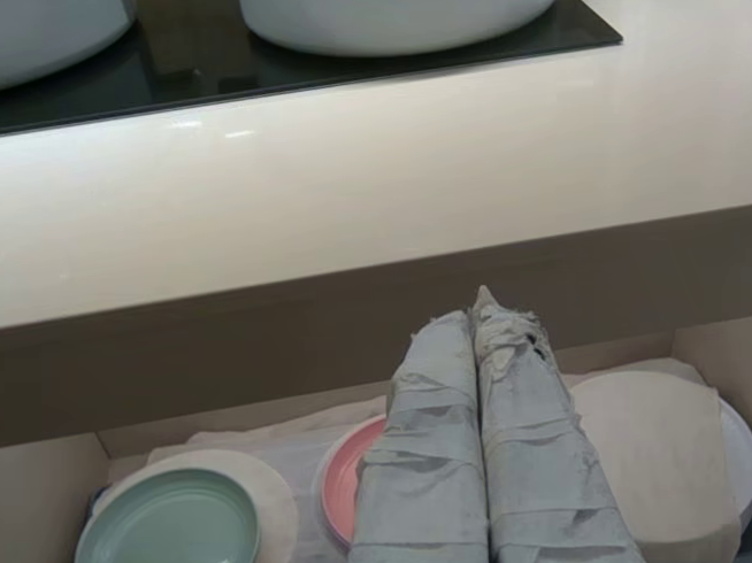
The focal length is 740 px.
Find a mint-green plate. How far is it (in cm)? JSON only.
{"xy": [171, 538], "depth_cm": 76.6}
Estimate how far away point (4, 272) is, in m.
0.439
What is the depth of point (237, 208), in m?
0.471
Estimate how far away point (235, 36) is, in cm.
70.7
